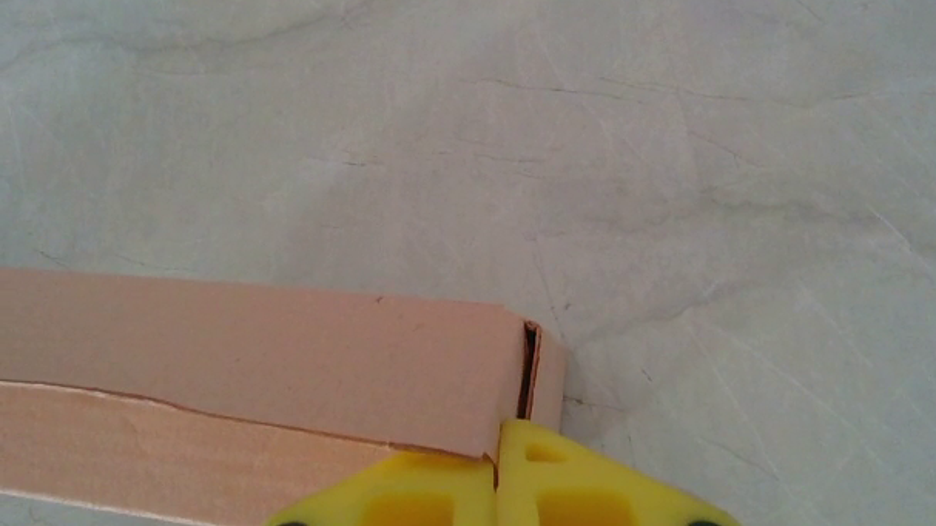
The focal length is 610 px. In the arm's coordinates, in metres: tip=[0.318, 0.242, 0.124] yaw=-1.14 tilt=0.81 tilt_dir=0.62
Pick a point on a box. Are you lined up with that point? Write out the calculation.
Box: pixel (232, 366)
Where the gripper would land if it went straight down: (565, 447)
Error right in the image: about -0.042 m
Error up in the image: about 0.014 m
Image right, in the arm's axes = (cos(yaw), sin(yaw)) = (cos(-1.14), sin(-1.14)) = (0.418, -0.909)
Image up, in the arm's axes = (-sin(yaw), cos(yaw)) = (0.909, 0.418)
Move = error right * image right + error up * image up = -0.042 * (0.418, -0.909) + 0.014 * (0.909, 0.418) = (-0.005, 0.044) m
New position = tip + move = (0.318, 0.242) + (-0.005, 0.044) = (0.313, 0.286) m
Distance to move = sqrt((-0.005)^2 + 0.044^2) = 0.044 m
Lined up (within 0.02 m)? 0.044 >= 0.02, so no
